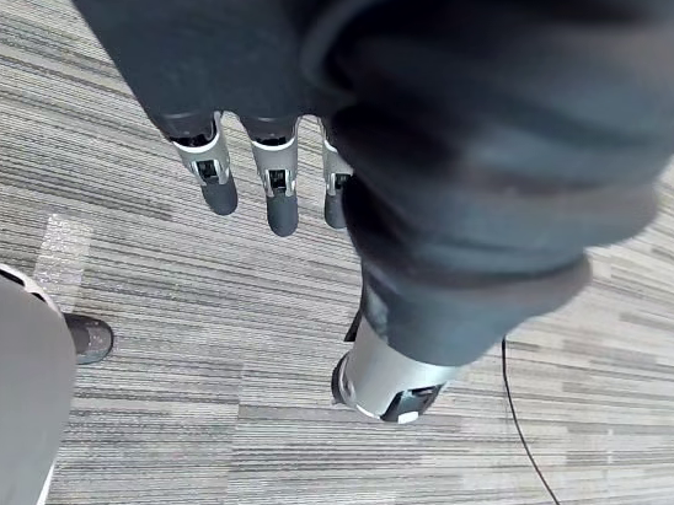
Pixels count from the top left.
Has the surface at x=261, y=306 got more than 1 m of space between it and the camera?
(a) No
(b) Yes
a
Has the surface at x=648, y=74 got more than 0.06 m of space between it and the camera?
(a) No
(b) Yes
a
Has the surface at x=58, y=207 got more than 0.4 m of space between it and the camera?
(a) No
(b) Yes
b
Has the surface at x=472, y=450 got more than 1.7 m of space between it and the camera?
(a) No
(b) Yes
a
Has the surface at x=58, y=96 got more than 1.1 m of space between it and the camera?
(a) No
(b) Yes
a
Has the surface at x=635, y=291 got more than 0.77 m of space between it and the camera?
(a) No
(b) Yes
b
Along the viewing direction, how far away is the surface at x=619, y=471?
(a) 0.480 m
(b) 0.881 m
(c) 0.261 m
b
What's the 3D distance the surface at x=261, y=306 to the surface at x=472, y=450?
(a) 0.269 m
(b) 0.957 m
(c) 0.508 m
c
